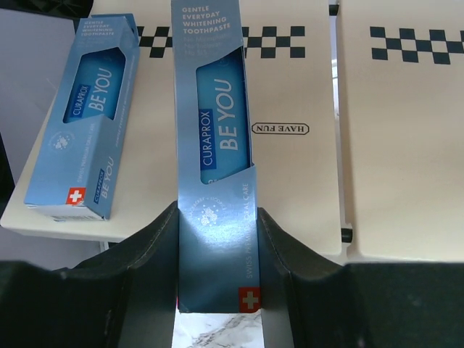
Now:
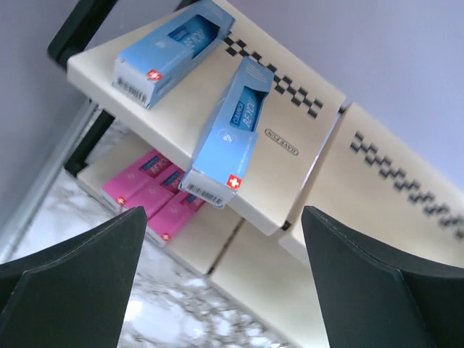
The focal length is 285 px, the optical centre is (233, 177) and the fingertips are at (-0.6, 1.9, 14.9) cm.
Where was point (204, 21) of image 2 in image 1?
[96, 55]
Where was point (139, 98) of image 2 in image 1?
[88, 218]
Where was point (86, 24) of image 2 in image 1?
out of view
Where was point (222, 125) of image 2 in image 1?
[192, 193]
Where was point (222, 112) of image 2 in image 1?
[181, 169]
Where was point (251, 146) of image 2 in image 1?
[250, 198]
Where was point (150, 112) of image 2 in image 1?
[111, 220]
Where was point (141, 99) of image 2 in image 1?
[91, 218]
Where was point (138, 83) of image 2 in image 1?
[69, 212]
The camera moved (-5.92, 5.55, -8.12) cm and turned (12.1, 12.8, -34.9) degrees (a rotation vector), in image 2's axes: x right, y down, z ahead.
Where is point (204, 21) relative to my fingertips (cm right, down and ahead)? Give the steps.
Same point in image 1: (96, 55)
Lens distortion: small
With the camera's turn undone = (96, 55) rotated by (-12.1, -12.8, 34.9) degrees = (113, 36)
Parallax in x = 113 − 204 = -91 px
Pixels from centre = 113 − 233 = -120 px
Depth = (focal length × move right − pixels from centre × move ahead) ÷ parallax = (285 × (-5.92) − (-120) × (-8.12)) ÷ (-91) = (-1687.2 − 974.4) ÷ (-91) = -2661.6 ÷ (-91) = 29.2 cm
Right of the camera ≈ -3.1 cm
Down from the camera ≈ -16.2 cm
Offset = (right, down, depth) − fingertips = (-3.1, -16.2, 29.2) − (-0.6, 1.9, 14.9) = (-2.5, -18.1, 14.3) cm
If I closed now, would that point be between the fingertips? no
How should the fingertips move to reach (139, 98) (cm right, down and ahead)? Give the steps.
Same point in image 1: (88, 218)
Lens distortion: small
With the camera's turn undone = (88, 218) rotated by (-12.1, -12.8, 34.9) degrees = (-21, 159)
Parallax in x = -21 − 139 = -160 px
Pixels from centre = -21 − 233 = -254 px
Depth = (focal length × move right − pixels from centre × move ahead) ÷ parallax = (285 × (-5.92) − (-254) × (-8.12)) ÷ (-160) = (-1687.2 − 2062.48) ÷ (-160) = -3749.68 ÷ (-160) = 23.4 cm
Right of the camera = (x − centre x) × depth ÷ focal length = (139 − 233) × 23.4 ÷ 285 = -7.7 cm
Down from the camera = (y − centre y) × depth ÷ focal length = (98 − 177) × 23.4 ÷ 285 = -6.5 cm
Offset = (right, down, depth) − fingertips = (-7.7, -6.5, 23.4) − (-0.6, 1.9, 14.9) = (-7.1, -8.4, 8.5) cm
If I closed now, would that point be between the fingertips? no
